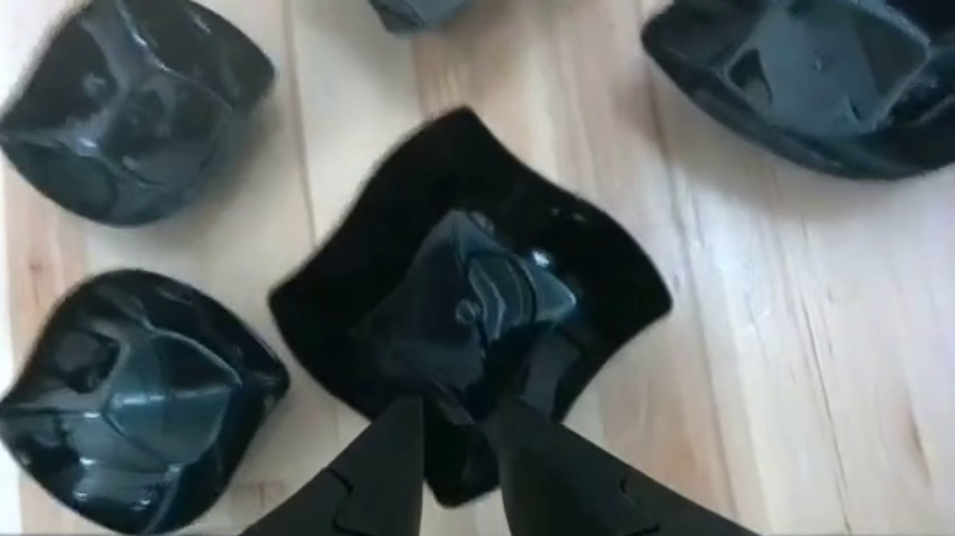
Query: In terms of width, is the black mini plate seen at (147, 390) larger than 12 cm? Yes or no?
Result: No
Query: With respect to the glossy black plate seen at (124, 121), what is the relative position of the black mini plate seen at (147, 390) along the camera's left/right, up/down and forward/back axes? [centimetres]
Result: Right by 1.2 cm, then down by 9.5 cm, then back by 0.8 cm
